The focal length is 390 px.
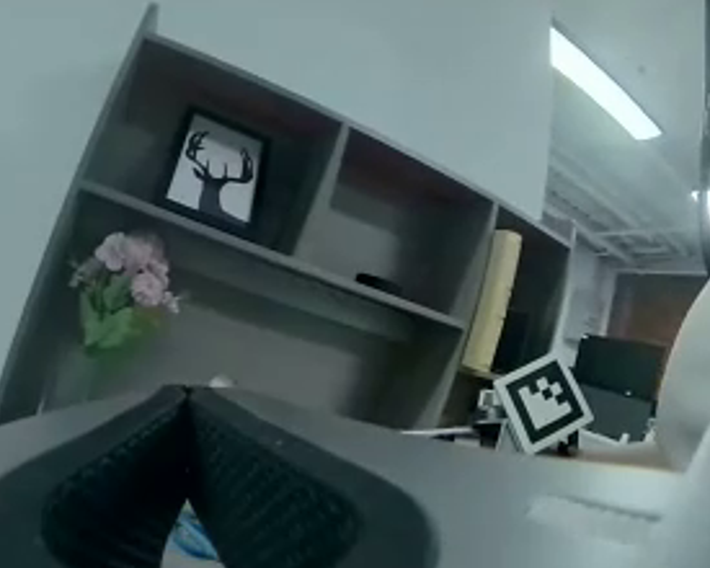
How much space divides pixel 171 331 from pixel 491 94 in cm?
85.7

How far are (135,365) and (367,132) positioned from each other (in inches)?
19.75

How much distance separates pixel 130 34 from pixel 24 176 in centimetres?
31.4

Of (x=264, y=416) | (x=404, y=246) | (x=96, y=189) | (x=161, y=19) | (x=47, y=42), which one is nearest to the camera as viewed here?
(x=264, y=416)

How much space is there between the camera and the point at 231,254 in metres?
0.582

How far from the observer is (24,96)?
0.415 metres

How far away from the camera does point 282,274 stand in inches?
25.00

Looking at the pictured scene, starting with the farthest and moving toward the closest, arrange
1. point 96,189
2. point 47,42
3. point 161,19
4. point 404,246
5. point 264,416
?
point 404,246 → point 161,19 → point 47,42 → point 96,189 → point 264,416

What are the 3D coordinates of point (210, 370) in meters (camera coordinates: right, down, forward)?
(-0.223, 0.148, 0.613)

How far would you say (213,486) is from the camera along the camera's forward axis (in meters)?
0.101

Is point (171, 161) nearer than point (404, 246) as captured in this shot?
Yes

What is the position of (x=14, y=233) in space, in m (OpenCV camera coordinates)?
(-0.507, -0.058, 0.435)

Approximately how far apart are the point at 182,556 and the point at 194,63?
59.1cm

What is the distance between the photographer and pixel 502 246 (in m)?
0.694

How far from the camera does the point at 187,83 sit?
0.477m

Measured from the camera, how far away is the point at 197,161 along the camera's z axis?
1.665 ft

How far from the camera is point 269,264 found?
0.612 m

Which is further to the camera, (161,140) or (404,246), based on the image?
(404,246)

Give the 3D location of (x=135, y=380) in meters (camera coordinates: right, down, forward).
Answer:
(-0.327, 0.168, 0.550)

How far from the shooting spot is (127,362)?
0.539m

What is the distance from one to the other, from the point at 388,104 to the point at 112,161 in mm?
534

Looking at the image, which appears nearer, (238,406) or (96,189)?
(238,406)

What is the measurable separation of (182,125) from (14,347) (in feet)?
1.303
